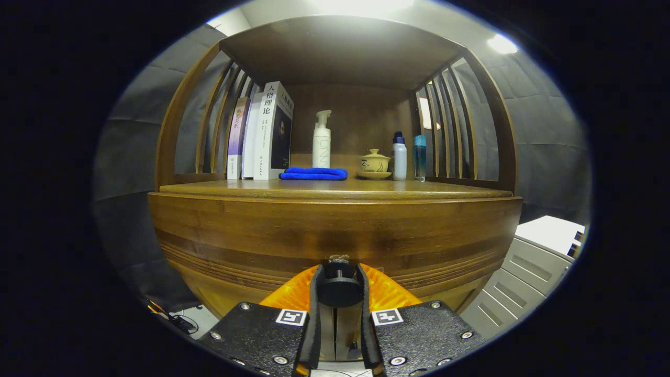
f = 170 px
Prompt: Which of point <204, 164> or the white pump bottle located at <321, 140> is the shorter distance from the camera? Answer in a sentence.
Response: I'd say point <204, 164>.

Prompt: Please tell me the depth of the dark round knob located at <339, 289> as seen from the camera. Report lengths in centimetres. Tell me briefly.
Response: 11.6 cm.

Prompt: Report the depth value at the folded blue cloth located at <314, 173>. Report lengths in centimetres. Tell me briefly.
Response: Roughly 35.4 cm from the viewpoint.

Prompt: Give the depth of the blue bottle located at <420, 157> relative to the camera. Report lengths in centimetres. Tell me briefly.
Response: Somewhere near 41.7 cm.

